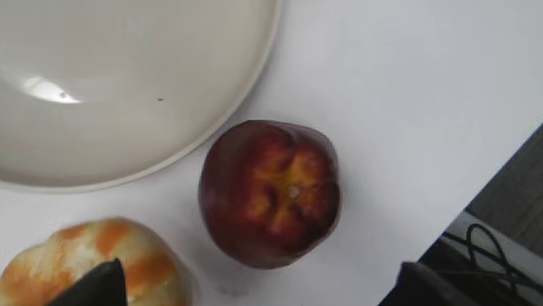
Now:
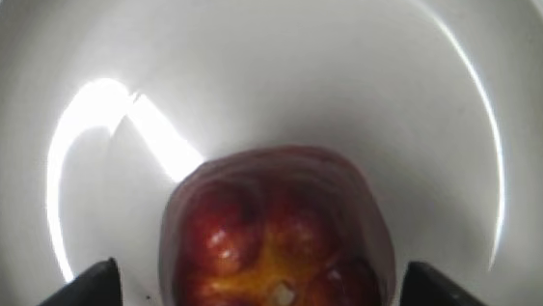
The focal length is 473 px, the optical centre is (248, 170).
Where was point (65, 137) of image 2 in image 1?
out of view
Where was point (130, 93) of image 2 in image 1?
out of view
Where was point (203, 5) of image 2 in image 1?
out of view
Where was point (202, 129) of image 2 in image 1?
out of view
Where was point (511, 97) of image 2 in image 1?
out of view
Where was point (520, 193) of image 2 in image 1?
out of view
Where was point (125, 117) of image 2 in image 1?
out of view
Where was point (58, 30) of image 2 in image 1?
out of view
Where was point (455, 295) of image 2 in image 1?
on the gripper
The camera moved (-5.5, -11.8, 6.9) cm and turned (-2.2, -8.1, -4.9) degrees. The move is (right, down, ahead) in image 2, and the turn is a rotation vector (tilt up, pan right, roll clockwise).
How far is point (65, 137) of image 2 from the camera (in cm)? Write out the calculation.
Same point in image 1: out of view, so can't triangulate
Depth by eye ≈ 17.2 cm
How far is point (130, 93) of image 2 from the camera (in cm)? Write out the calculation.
Same point in image 1: out of view, so can't triangulate
Depth by eye ≈ 17.3 cm
